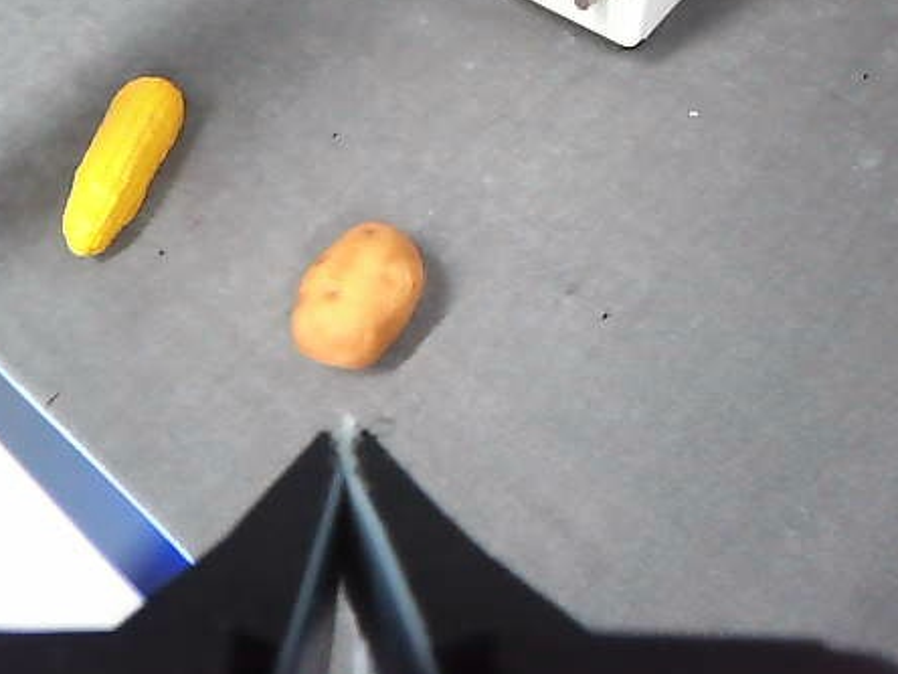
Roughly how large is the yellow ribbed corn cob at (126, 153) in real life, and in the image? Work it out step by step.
Physical span ≈ 12.8 cm
Opposite edges: (76, 254), (163, 80)
Span in pixels = √((163 - 76)² + (254 - 80)²) = 195 px
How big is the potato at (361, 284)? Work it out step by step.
Physical span ≈ 8.6 cm
Opposite edges: (323, 362), (391, 226)
Span in pixels = √((391 - 323)² + (362 - 226)²) = 152 px
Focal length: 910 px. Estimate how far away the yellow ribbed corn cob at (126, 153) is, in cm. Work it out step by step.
Distance from the camera = focal length · physical span / span in pixels = 910 · 12.8 / 195 = 59.7 cm
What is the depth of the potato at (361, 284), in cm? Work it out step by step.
Distance from the camera = focal length · physical span / span in pixels = 910 · 8.6 / 152 = 51.5 cm
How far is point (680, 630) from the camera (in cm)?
43.9
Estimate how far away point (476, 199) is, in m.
0.57
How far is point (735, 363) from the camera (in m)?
0.50
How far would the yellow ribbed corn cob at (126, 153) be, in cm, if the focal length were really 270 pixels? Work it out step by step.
Distance from the camera = focal length · physical span / span in pixels = 270 · 12.8 / 195 = 17.7 cm
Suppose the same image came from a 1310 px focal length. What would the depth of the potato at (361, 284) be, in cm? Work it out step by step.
Distance from the camera = focal length · physical span / span in pixels = 1310 · 8.6 / 152 = 74.1 cm
